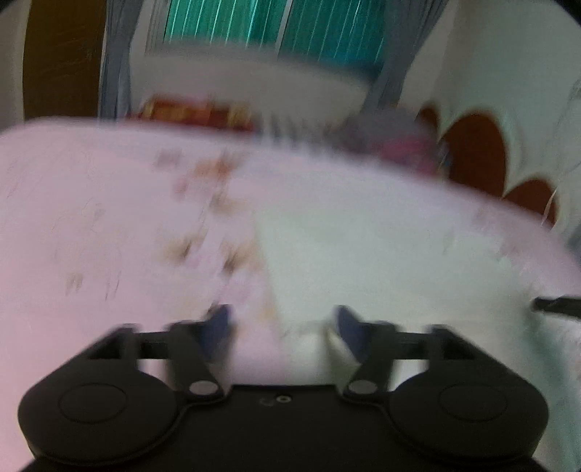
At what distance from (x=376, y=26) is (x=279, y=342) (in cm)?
213.1

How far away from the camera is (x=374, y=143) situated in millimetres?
1317

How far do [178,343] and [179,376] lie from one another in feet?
0.070

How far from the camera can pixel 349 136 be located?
1.494m

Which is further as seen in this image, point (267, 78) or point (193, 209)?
point (267, 78)

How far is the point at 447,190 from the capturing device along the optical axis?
0.546 metres

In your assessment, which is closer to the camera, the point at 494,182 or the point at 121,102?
the point at 494,182

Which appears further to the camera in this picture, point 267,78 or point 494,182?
point 267,78

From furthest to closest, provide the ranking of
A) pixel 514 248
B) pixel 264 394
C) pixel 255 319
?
pixel 514 248
pixel 255 319
pixel 264 394

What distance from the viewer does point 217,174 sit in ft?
1.070

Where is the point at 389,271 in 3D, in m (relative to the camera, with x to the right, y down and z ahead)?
(0.107, 0.024, 0.267)

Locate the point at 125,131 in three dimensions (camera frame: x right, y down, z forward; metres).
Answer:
(-0.276, -0.198, 0.368)

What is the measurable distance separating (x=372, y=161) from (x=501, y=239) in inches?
37.56

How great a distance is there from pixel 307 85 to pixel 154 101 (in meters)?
0.990

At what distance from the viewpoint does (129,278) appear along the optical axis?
0.608 feet

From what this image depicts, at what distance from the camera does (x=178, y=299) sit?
0.186 metres

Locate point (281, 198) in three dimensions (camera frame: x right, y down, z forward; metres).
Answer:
(-0.007, -0.060, 0.321)

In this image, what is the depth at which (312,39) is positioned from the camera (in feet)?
4.628

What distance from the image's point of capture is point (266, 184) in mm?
337

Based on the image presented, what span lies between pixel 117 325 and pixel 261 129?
1432mm

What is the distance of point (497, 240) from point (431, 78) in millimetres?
1796

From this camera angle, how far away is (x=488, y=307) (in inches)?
10.26

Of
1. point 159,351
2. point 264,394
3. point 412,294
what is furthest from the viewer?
point 412,294
